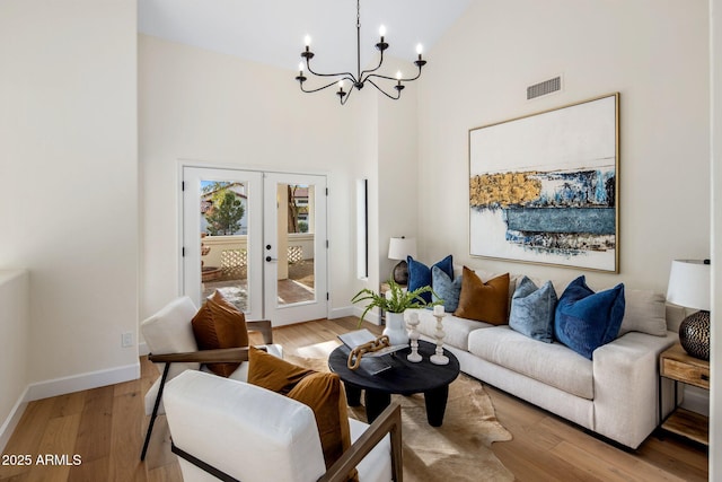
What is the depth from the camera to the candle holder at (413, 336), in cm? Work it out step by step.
Edge pixels: (413, 310), (414, 362)
Physical size parallel to the image plane ≈ 35.8 cm
Size in the image = √((414 − 413)² + (362 − 310)²) = 52 px
Focal length ≈ 360 px
Depth = focal length × physical size ÷ size in the image = 360 × 35.8 ÷ 52 = 247.8 cm
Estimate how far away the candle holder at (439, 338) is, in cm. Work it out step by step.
Edge pixels: (435, 305), (440, 365)
Physical size parallel to the image plane ≈ 41.2 cm
Size in the image = √((440 − 435)² + (365 − 305)²) = 60 px
Depth = focal length × physical size ÷ size in the image = 360 × 41.2 ÷ 60 = 247.2 cm
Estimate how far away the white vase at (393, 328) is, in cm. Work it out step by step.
Edge pixels: (395, 312), (395, 345)
Physical size parallel to the image plane ≈ 24.2 cm
Size in the image = 345 − 312 = 33 px
Depth = focal length × physical size ÷ size in the image = 360 × 24.2 ÷ 33 = 264.0 cm
